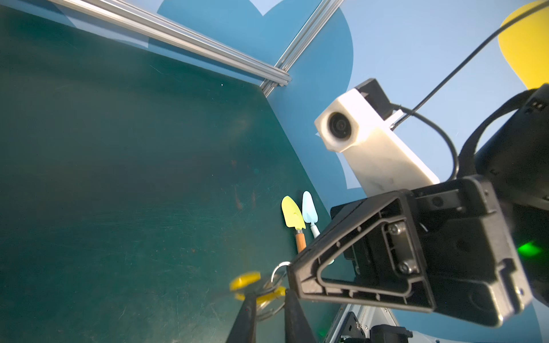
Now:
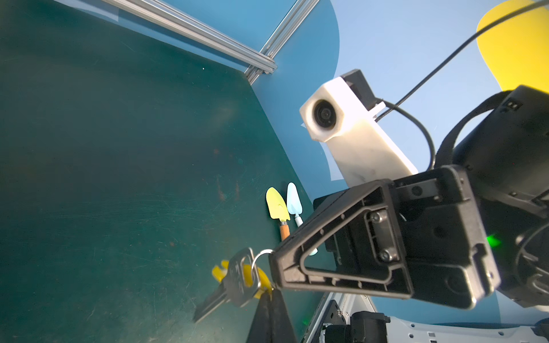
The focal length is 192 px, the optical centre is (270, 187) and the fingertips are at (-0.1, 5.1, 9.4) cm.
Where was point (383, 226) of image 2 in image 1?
[402, 238]
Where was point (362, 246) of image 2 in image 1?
[381, 257]
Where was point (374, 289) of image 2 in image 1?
[393, 302]
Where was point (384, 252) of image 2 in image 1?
[403, 264]
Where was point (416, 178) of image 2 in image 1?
[436, 188]
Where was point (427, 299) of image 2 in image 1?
[451, 314]
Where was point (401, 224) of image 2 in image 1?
[422, 235]
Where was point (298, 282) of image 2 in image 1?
[315, 294]
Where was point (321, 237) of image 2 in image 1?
[337, 249]
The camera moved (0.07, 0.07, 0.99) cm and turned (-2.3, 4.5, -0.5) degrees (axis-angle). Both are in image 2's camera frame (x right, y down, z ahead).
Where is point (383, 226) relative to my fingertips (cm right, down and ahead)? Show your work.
Same point in image 1: (402, 238)
Lens distortion: small
Without the rotation = (402, 238) rotated by (2.3, -4.5, 0.5) degrees = (379, 229)
Shift in x = 379 − 383 = -4 px, too small to triangulate
Estimated depth ≈ 11.5 cm
Right of the camera = (x − centre x) × depth ÷ focal length = (383 − 270) × 11.5 ÷ 192 = 6.8 cm
Down from the camera = (y − centre y) × depth ÷ focal length = (226 − 187) × 11.5 ÷ 192 = 2.3 cm
Offset = (right, down, depth) − fingertips = (6.8, 2.3, 11.5) − (-0.1, 5.1, 9.4) = (6.9, -2.8, 2.1) cm
Would closing now pinch that exact spot? no
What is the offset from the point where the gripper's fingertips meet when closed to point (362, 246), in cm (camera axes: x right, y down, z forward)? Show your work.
Same point in image 1: (381, 257)
Lens distortion: small
Without the rotation = (381, 257) rotated by (2.3, -4.5, 0.5) degrees = (360, 247)
Shift in x = 360 − 362 = -2 px, too small to triangulate
Estimated depth ≈ 12.0 cm
Right of the camera ≈ 5.8 cm
Down from the camera ≈ 3.4 cm
Offset = (right, down, depth) − fingertips = (5.8, 3.4, 12.0) − (-0.1, 5.1, 9.4) = (5.9, -1.7, 2.6) cm
Would closing now pinch that exact spot? no
